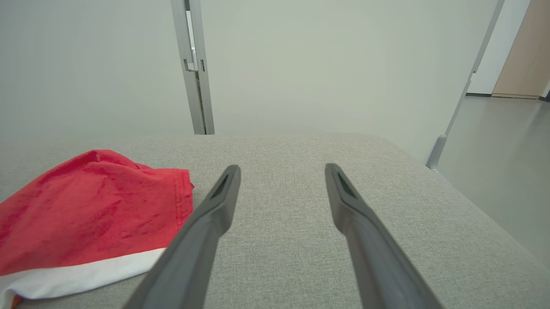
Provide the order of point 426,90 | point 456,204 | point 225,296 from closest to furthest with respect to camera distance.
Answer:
point 225,296 → point 456,204 → point 426,90

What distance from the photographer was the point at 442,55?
718mm

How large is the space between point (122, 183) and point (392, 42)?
0.83 meters

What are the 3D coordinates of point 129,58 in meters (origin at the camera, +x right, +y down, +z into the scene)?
(-0.462, -0.304, 0.653)

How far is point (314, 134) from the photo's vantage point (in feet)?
1.65

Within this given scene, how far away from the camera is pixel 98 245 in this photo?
0.20 metres

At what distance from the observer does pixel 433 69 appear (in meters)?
0.74

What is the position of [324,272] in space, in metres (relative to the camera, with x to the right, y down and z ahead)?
(0.049, 0.119, 0.214)

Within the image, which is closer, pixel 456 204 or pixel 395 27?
pixel 456 204

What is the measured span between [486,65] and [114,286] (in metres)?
4.63

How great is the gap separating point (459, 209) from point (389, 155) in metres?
0.16

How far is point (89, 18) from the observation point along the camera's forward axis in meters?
0.59

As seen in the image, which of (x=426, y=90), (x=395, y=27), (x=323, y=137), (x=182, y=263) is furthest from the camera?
(x=426, y=90)

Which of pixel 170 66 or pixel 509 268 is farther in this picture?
pixel 170 66

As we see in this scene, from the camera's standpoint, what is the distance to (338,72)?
72.7cm

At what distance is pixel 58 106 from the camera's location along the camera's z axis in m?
0.70

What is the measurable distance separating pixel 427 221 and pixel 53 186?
44.4cm

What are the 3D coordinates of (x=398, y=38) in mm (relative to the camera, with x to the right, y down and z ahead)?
(404, -383, 687)

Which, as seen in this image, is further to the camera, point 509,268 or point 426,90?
point 426,90

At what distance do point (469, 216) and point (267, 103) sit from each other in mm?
620

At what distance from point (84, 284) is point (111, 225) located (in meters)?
0.06

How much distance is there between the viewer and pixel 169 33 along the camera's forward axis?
0.63 metres

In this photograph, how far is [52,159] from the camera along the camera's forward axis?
36.4 cm
